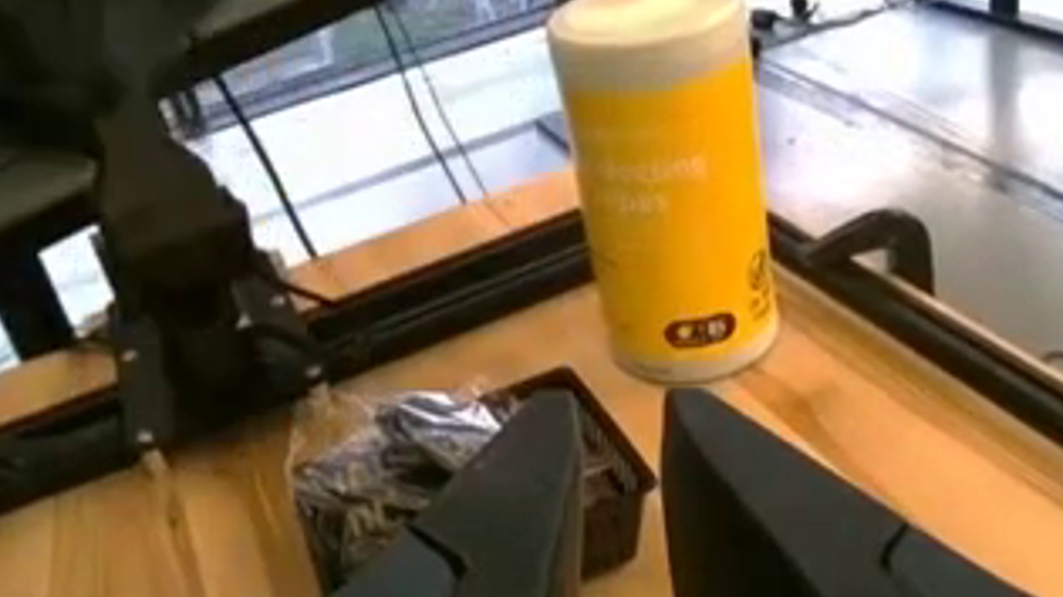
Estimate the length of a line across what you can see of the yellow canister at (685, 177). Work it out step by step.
Actual size ~ 9.7 cm
Opposite edges: (581, 188), (759, 170)
Size in pixels = sqrt((759 - 581)**2 + (188 - 170)**2) = 179 px
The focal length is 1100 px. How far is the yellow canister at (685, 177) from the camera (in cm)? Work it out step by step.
Depth = focal length * actual size / size in pixels = 1100 * 9.7 / 179 = 59.6 cm
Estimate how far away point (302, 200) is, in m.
3.104
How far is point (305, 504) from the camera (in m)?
0.516
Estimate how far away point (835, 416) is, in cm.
59.1
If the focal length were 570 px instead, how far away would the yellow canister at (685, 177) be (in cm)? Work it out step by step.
Depth = focal length * actual size / size in pixels = 570 * 9.7 / 179 = 30.9 cm
